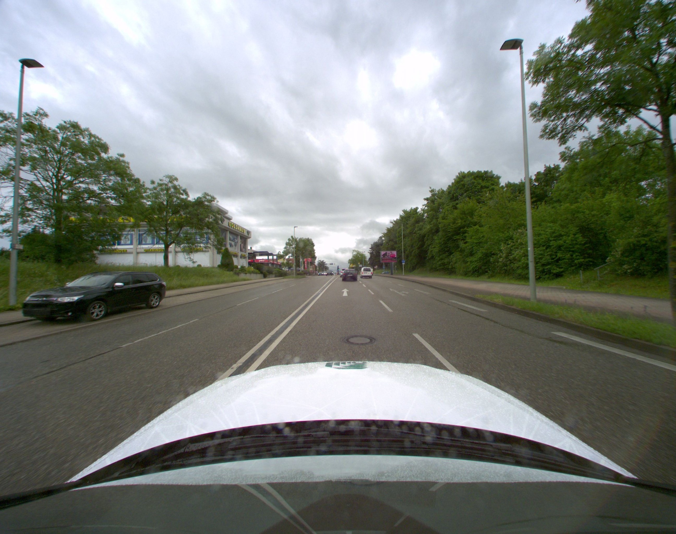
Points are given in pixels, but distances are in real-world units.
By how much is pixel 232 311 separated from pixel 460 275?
2616 cm

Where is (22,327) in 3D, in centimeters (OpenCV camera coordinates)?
(-995, 190, 785)

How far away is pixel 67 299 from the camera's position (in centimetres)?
816

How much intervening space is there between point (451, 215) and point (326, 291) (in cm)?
2467

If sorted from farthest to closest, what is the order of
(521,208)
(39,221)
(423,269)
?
(423,269), (521,208), (39,221)

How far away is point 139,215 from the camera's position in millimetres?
24329

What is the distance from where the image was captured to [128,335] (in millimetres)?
6454

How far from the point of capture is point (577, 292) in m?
11.5

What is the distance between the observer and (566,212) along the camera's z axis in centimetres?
1770

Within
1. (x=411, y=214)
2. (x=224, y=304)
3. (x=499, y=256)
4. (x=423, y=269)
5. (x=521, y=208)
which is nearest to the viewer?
(x=224, y=304)

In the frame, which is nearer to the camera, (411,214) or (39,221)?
(39,221)

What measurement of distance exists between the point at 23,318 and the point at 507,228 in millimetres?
30312

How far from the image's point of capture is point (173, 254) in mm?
41519

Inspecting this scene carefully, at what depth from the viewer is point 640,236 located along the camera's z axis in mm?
12169

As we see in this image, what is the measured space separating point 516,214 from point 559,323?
1933 cm

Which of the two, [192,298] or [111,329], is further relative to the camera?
[192,298]

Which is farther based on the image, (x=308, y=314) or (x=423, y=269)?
(x=423, y=269)

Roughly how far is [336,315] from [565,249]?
17855 millimetres

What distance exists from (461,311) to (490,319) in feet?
4.35

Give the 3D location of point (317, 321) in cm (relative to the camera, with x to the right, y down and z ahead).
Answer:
(-73, 160, 729)

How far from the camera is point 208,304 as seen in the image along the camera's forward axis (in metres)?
12.1

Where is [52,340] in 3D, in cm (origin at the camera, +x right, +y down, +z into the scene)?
(-749, 190, 653)

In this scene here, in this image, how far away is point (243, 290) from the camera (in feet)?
67.9
